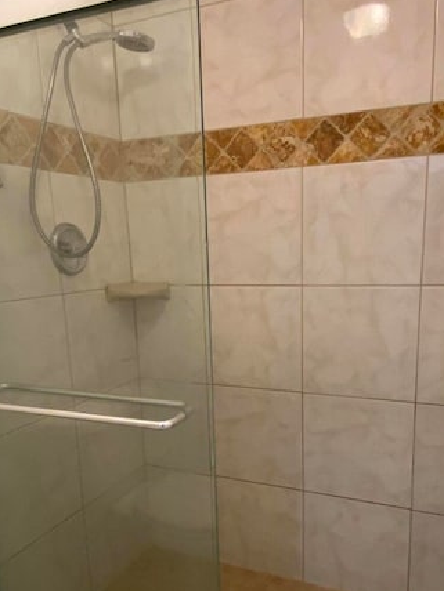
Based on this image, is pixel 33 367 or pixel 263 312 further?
pixel 263 312

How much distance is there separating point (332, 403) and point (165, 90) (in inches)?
45.2

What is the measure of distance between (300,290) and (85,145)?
83 centimetres

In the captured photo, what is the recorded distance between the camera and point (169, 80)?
122 cm

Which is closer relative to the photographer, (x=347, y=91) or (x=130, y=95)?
(x=130, y=95)

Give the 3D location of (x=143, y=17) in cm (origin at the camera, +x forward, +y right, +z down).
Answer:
(117, -16, -58)

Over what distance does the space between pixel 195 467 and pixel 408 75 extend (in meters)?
1.30

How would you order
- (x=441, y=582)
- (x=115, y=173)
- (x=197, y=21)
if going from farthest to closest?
(x=441, y=582) → (x=115, y=173) → (x=197, y=21)

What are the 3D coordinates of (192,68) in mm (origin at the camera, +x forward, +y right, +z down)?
(1160, -59, -474)

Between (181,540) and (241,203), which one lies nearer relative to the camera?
(181,540)

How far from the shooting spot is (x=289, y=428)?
1861 mm

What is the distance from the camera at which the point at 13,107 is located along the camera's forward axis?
1.40 metres

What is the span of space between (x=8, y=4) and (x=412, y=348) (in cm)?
142

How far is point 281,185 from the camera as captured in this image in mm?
1790

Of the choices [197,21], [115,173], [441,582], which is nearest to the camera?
[197,21]

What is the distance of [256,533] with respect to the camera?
1954mm

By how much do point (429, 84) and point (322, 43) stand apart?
1.18 ft

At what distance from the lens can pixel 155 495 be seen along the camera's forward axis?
1344 mm

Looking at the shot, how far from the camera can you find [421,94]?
1584mm

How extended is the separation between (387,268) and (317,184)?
0.37 m

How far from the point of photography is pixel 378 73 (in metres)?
1.63

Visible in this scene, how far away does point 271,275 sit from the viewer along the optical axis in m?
1.83

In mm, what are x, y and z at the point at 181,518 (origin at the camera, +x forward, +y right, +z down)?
(1297, -107, 603)
